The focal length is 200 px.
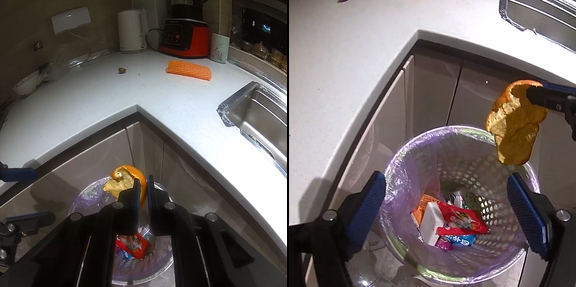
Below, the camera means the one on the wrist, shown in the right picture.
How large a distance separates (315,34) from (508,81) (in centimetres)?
31.2

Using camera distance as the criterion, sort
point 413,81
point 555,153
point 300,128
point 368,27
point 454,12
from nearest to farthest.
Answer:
point 300,128 → point 368,27 → point 454,12 → point 413,81 → point 555,153

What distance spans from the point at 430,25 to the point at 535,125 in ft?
0.647

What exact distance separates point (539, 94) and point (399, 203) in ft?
0.826

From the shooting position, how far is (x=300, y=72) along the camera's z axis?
7.68 inches

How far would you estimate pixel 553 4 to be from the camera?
459 millimetres

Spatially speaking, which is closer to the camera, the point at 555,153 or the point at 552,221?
the point at 552,221

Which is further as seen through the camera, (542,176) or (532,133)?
(542,176)

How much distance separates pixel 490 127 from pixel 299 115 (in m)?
0.190

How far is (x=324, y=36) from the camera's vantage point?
228mm

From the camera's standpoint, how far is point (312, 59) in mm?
206

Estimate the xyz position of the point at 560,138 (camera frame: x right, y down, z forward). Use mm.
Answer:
(266, -5, 354)

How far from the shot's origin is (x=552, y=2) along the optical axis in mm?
454

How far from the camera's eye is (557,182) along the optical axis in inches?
20.05

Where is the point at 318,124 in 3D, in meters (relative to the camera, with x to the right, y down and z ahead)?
(-0.108, -0.016, 0.167)

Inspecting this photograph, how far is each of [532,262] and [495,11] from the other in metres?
1.026

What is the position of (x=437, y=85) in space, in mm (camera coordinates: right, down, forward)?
(7, -104, 346)

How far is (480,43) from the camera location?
238mm

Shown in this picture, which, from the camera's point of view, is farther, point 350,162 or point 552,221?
point 350,162

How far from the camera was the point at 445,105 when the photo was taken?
1.275 ft

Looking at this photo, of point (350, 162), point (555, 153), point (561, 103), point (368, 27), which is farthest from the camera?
point (555, 153)

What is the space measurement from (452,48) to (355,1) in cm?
22.1

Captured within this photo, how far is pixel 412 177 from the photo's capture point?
0.362 meters
